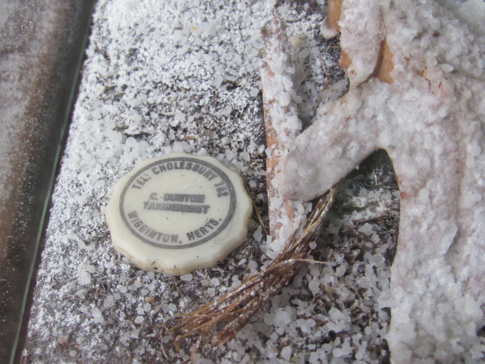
how far away is the taxidermist label disc at 179,213 from the camera in this shot
Tell me briefly.
=> Its depth is about 0.129 m.
Depth-wise, the spot at pixel 23,168 or the spot at pixel 323,293: which comes first? Tell me briefly.
=> It's the spot at pixel 323,293.
how far away is the taxidermist label disc at 179,213 from the dried straw tuft at 254,286
Tell me briefly.
=> Around 0.023 m.
Estimate how far from the lens the dried straw tuft at 254,286 is. Tell me briefly.
=> Roughly 0.117 m.
Tell me how far it is between the spot at pixel 223,279 and the spot at pixel 23,168. Tell me briefly.
=> Estimated: 0.057 m.
